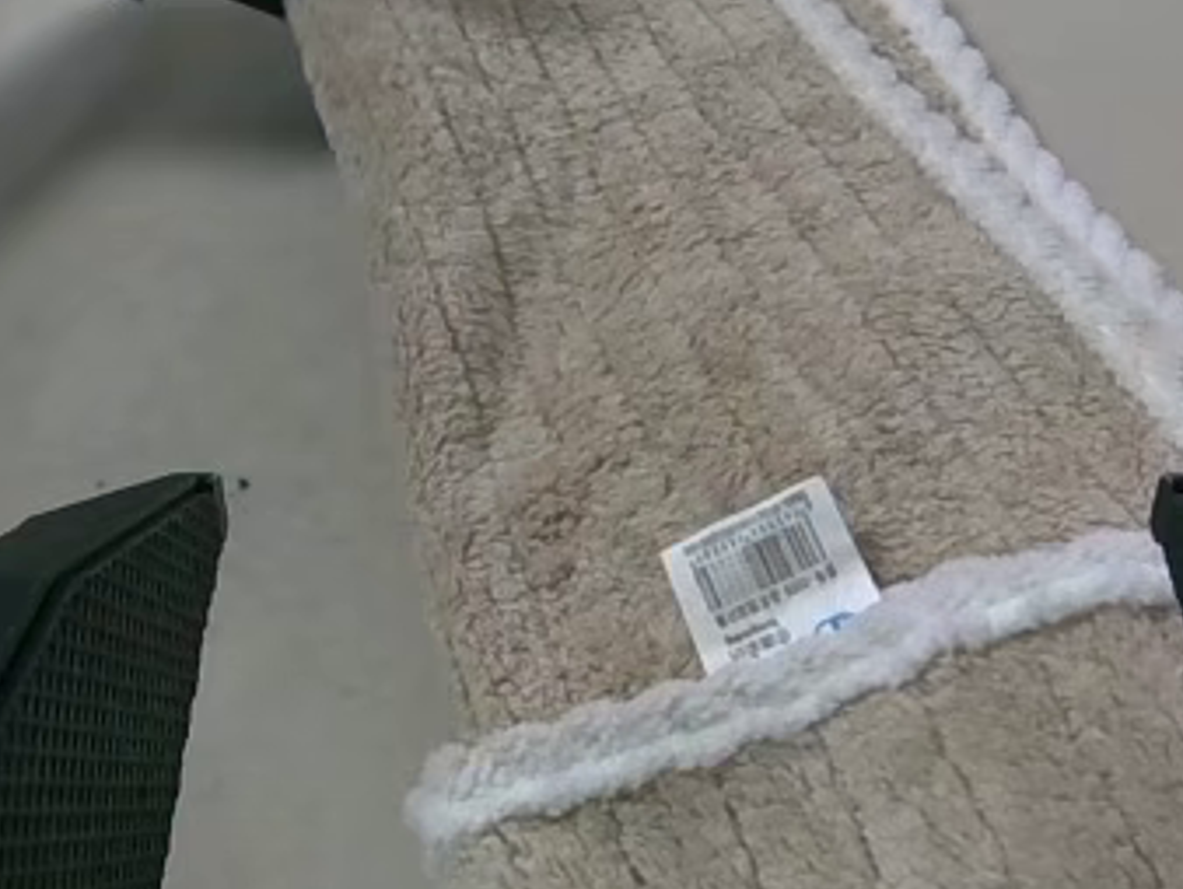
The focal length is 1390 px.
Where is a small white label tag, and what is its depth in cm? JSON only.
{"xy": [775, 575], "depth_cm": 18.6}
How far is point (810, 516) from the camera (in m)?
0.19
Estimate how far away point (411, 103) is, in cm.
27.7
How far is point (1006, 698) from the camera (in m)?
0.17
